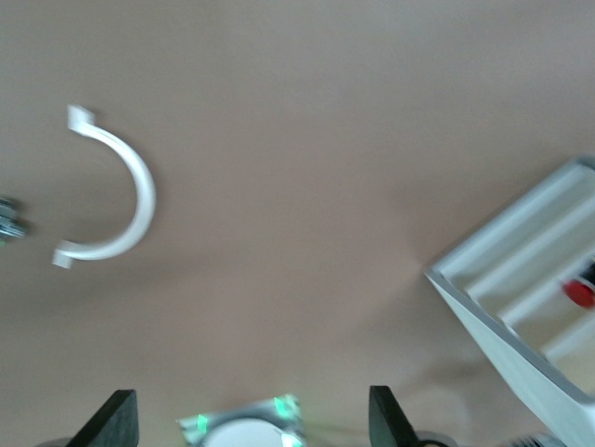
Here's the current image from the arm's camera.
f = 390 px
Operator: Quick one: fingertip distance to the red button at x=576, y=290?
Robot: roughly 443 mm
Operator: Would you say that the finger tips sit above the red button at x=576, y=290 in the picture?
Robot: no
